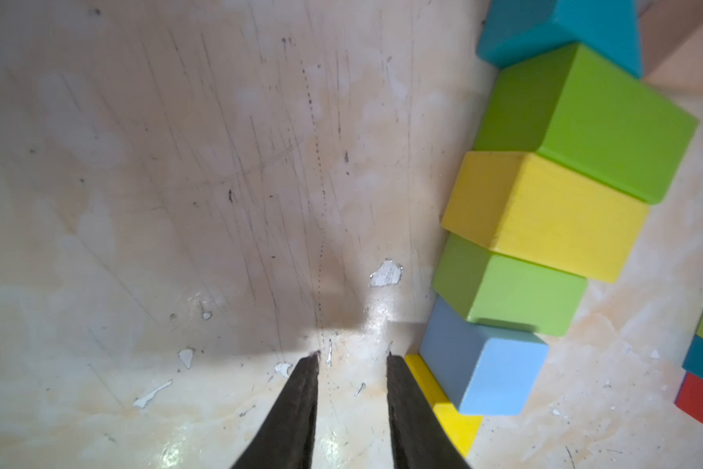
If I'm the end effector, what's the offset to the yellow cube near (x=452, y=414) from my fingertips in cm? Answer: Right: 3.9 centimeters, then down: 1.6 centimeters, then back: 0.5 centimeters
